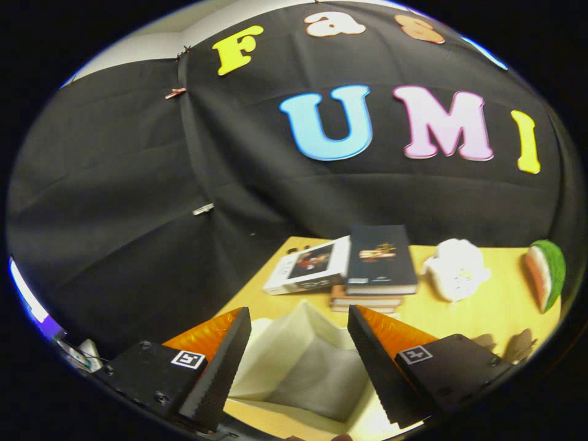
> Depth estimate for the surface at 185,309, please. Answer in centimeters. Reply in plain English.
Seen from the camera, the surface at 185,309 lies at a depth of 76.0 cm.
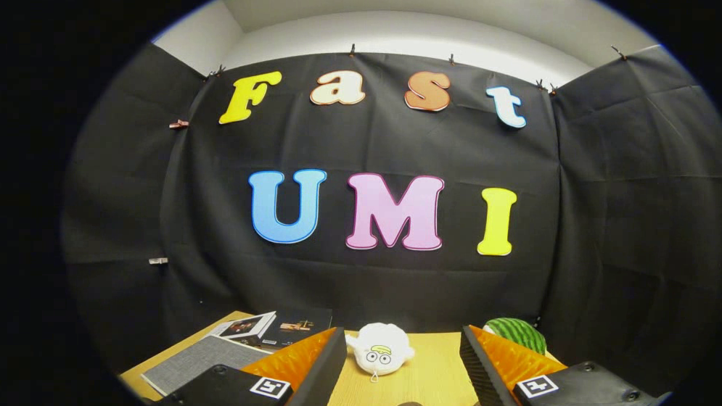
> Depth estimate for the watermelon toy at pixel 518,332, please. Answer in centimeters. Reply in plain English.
Seen from the camera, the watermelon toy at pixel 518,332 lies at a depth of 40.5 cm.
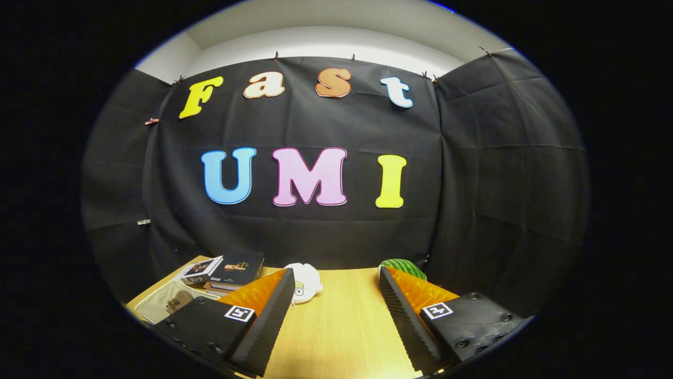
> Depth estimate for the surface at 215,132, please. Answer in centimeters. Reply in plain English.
Seen from the camera, the surface at 215,132 lies at a depth of 75.4 cm.
